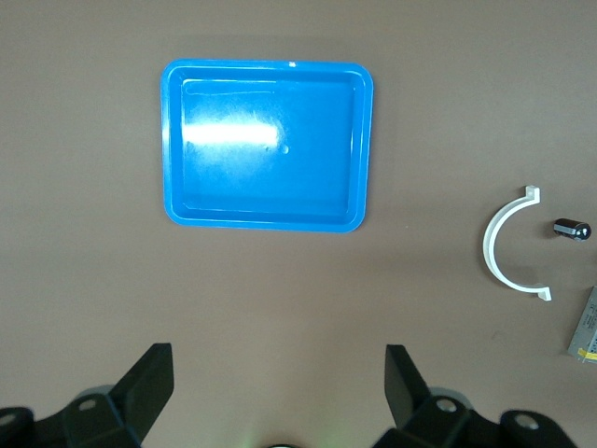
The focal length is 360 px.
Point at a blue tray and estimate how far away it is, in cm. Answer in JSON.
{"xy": [266, 142], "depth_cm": 60.1}
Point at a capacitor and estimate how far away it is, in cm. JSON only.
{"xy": [573, 229], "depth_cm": 56.1}
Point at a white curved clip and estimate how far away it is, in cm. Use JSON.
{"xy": [534, 195], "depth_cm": 57.7}
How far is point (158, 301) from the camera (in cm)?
66.1
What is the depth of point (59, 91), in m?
0.599
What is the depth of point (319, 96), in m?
0.584
